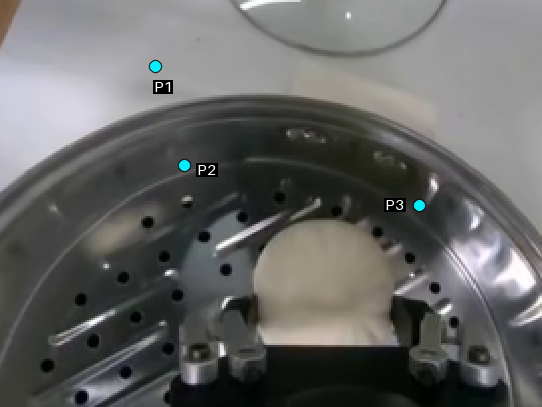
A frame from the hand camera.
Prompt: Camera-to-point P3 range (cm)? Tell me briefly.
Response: About 23.4 cm.

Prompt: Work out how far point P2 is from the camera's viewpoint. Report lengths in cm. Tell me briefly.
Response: 24.7 cm or so.

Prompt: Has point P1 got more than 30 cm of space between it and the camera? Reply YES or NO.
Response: YES.

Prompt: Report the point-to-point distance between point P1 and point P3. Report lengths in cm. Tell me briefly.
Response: Best guess: 32.6 cm.

